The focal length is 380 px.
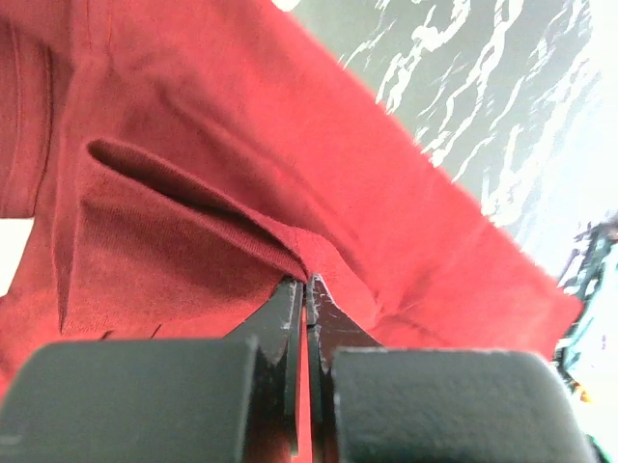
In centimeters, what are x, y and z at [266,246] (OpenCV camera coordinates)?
(-1.8, 0.5, 15.2)

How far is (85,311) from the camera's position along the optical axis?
0.500ft

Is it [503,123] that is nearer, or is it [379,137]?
[379,137]

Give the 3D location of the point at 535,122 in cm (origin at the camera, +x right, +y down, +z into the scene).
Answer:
(21.0, -10.6, 34.8)

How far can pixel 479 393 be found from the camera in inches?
1.26

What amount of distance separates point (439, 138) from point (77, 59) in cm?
22.9

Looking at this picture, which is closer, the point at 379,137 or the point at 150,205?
the point at 150,205

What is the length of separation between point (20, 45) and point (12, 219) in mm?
61

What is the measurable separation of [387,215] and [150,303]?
0.158 m

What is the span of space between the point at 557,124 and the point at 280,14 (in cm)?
33.0

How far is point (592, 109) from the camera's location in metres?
0.411

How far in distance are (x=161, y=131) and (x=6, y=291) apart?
8.8cm

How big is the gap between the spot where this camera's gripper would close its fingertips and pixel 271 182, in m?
0.070

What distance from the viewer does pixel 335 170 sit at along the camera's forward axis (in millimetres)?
219

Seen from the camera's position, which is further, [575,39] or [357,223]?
[575,39]

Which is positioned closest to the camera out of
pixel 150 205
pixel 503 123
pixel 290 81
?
pixel 150 205

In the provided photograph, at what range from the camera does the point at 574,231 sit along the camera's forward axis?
1.501 feet

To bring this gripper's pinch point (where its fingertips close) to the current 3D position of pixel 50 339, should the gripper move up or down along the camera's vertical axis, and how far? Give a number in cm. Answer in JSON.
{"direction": "down", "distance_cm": 2.5}

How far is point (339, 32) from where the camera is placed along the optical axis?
0.683 feet

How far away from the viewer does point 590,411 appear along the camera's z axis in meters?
0.663

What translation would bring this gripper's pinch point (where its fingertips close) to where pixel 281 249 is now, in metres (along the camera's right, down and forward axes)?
(-0.010, -0.013, 0.005)

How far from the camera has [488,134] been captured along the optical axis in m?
0.310

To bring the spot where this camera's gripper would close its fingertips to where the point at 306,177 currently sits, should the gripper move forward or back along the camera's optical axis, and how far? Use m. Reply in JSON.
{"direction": "forward", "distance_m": 0.059}

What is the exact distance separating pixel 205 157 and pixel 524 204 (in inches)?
12.91

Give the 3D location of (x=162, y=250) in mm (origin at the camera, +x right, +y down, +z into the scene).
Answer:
(-60, 6, 152)

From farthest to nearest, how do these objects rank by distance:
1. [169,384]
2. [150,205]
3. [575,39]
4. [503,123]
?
[575,39] > [503,123] > [150,205] > [169,384]

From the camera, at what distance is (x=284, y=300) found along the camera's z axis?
111 millimetres
